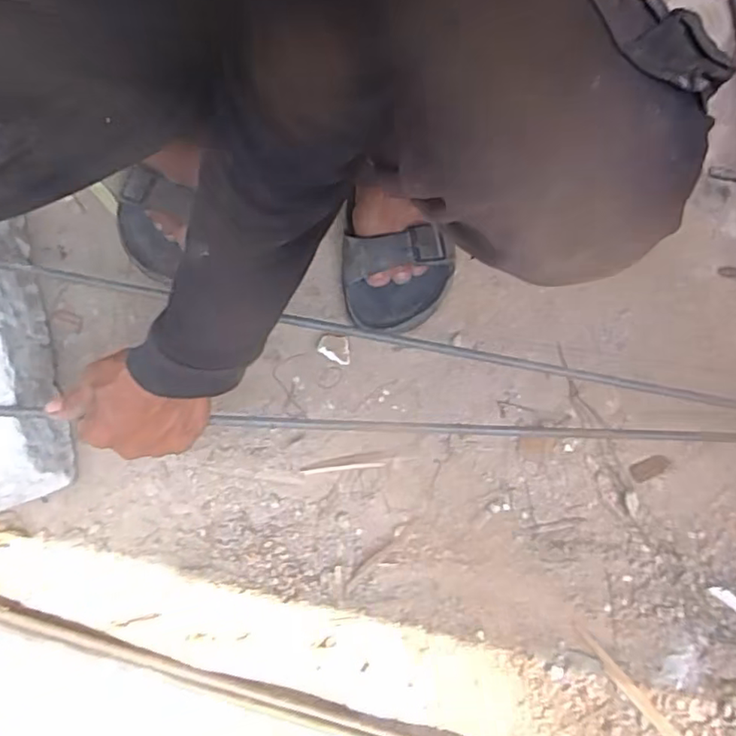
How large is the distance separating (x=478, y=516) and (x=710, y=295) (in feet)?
1.074

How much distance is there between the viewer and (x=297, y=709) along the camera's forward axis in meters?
0.479

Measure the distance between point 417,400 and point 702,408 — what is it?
0.277m

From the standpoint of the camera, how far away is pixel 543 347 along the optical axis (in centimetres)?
58.7

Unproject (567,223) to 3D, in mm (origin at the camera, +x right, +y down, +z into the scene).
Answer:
(75, -55, 216)

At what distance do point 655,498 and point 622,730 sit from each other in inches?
7.66

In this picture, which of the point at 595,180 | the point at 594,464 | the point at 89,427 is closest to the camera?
the point at 595,180

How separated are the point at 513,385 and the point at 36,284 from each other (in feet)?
1.570

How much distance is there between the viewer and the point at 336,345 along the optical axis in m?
0.584

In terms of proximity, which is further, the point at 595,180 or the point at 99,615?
the point at 99,615

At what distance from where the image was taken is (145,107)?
1.328 ft

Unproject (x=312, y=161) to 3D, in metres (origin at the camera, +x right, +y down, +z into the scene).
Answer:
(-0.027, -0.103, 0.290)

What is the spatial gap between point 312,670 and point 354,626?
0.047 meters

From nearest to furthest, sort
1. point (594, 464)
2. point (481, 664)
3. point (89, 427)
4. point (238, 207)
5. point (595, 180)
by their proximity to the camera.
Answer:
point (595, 180) < point (238, 207) < point (89, 427) < point (481, 664) < point (594, 464)

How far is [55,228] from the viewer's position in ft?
1.984

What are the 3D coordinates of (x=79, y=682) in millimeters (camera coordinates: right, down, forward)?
(-228, 247, 503)

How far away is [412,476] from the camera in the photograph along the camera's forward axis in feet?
1.874

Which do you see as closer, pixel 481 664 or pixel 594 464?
pixel 481 664

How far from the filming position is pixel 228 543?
56.0cm

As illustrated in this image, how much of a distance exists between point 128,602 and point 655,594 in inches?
18.26

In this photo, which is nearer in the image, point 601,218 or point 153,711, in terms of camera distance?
point 601,218

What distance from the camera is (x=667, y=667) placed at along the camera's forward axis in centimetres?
51.7

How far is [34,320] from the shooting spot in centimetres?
56.4
